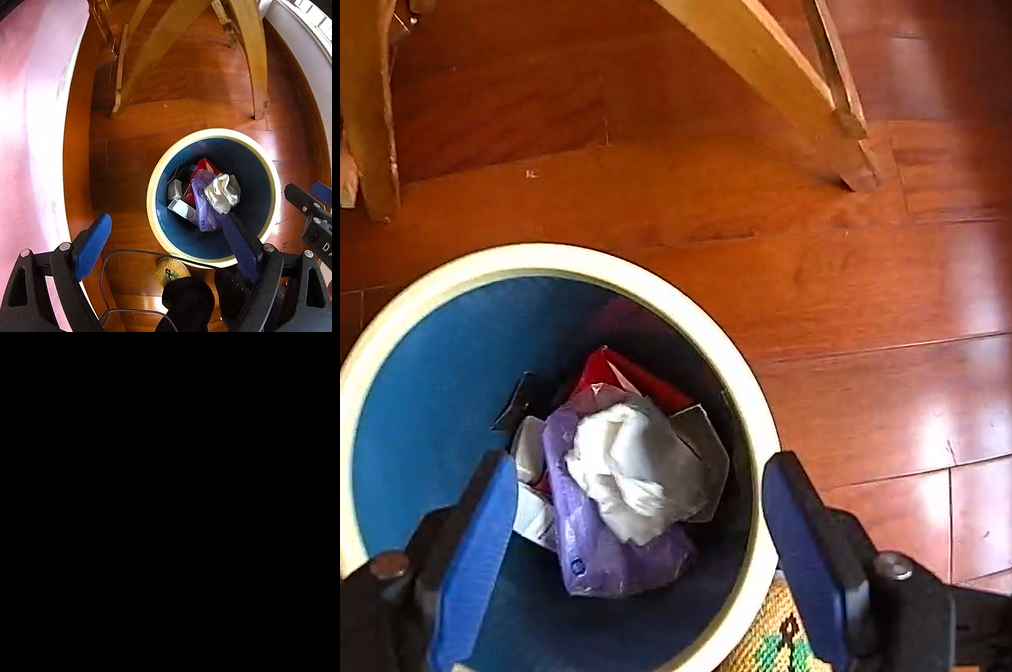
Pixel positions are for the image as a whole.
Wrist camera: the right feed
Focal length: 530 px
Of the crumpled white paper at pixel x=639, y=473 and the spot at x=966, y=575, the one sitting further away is the spot at x=966, y=575.
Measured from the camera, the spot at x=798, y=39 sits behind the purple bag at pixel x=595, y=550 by 173 millimetres.
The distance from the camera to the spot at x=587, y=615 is 323 millimetres.
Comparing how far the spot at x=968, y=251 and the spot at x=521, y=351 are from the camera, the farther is the spot at x=968, y=251.
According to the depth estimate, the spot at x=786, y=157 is 495 millimetres from the camera.
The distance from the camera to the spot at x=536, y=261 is 248 millimetres.
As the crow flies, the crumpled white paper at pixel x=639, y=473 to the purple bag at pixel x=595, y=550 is 73 millimetres.
